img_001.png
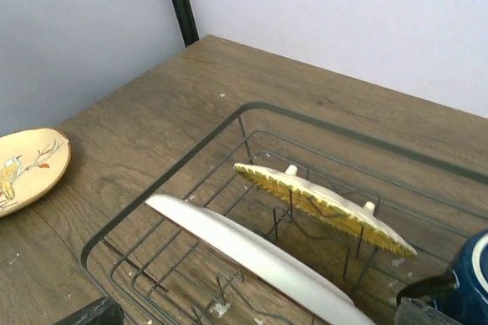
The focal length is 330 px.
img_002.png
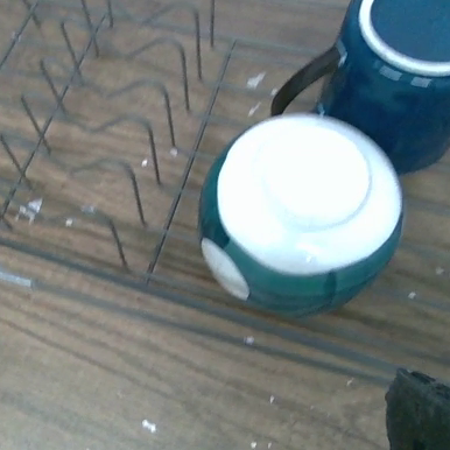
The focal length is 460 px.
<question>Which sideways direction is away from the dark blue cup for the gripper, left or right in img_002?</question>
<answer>Left</answer>
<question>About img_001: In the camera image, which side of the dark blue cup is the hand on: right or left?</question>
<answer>Left</answer>
